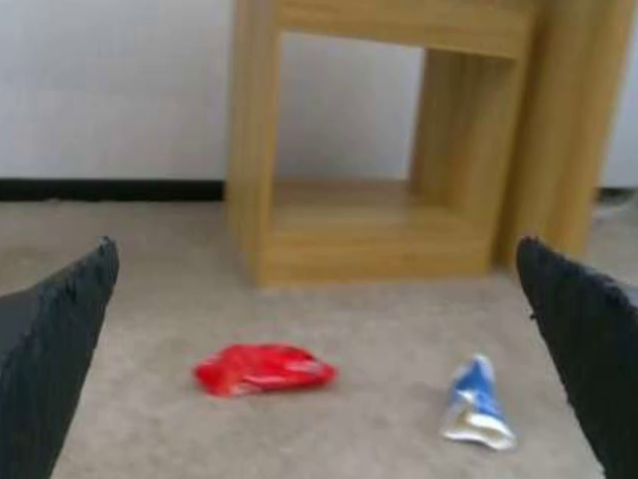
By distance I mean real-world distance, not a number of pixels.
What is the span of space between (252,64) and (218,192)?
0.456 metres

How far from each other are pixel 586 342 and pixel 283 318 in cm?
82.8

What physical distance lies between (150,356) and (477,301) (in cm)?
69.1

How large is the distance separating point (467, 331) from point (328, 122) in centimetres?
71.1

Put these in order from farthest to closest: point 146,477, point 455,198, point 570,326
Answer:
point 455,198 → point 146,477 → point 570,326

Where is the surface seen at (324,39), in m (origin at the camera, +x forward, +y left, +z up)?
(1.433, -0.008, 0.434)

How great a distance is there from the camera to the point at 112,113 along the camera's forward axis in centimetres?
127.4

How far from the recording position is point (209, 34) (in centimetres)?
132.1

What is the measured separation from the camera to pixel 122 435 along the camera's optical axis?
2.011ft

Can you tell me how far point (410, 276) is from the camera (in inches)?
44.70

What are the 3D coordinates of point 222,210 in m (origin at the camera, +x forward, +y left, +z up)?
(1.352, 0.277, 0.061)

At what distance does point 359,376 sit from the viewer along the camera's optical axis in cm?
79.4

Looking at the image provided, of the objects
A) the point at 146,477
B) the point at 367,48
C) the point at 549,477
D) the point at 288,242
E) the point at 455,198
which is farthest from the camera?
the point at 367,48

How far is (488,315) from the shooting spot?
1.035 meters

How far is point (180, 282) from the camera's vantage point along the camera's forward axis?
0.976 meters

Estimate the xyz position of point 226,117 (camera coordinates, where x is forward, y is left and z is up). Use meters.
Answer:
(1.387, 0.271, 0.262)

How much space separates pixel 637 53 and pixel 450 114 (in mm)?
1015

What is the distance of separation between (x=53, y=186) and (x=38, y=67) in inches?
9.08

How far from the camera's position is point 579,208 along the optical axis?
106.8 centimetres

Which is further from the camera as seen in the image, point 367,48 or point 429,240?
point 367,48

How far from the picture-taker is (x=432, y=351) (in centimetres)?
89.1

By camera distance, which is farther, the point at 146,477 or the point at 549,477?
the point at 549,477

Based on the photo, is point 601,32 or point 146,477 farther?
point 601,32
